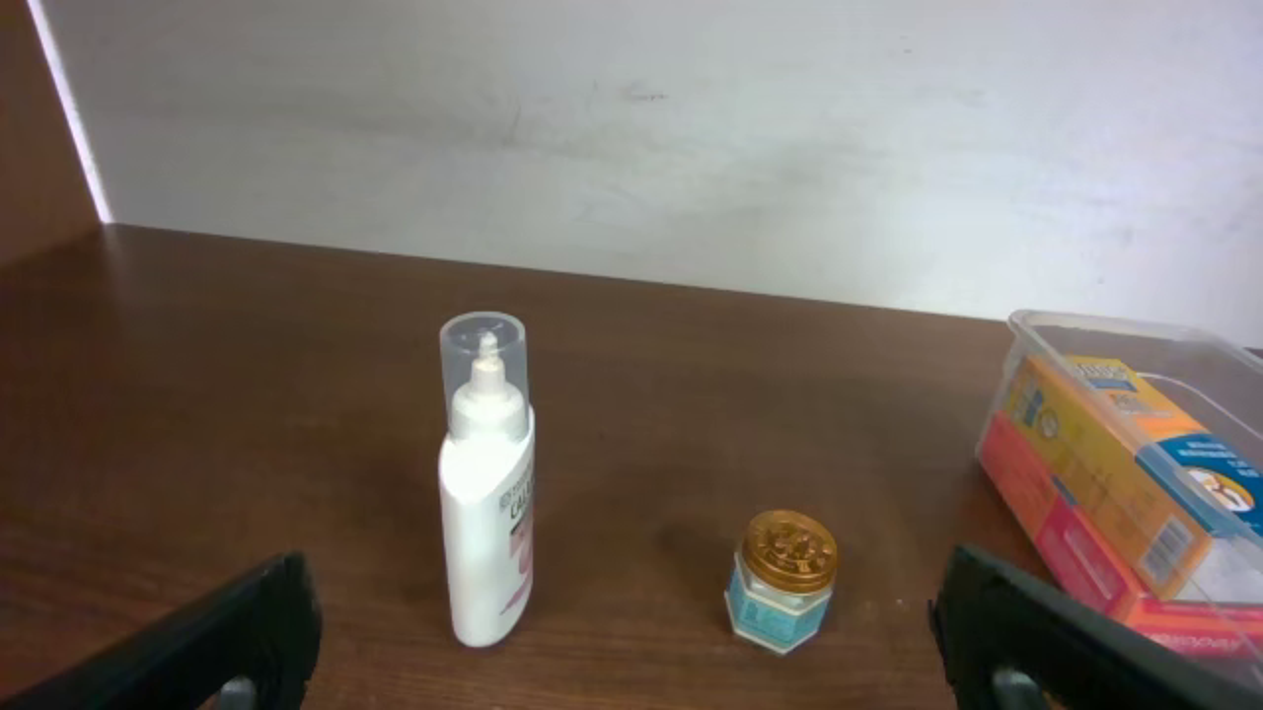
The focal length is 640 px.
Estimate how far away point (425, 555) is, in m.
0.313
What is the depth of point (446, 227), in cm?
63.2
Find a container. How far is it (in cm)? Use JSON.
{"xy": [488, 444], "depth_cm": 22.8}
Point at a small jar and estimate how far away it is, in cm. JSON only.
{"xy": [778, 592], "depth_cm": 26.5}
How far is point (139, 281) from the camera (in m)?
0.547
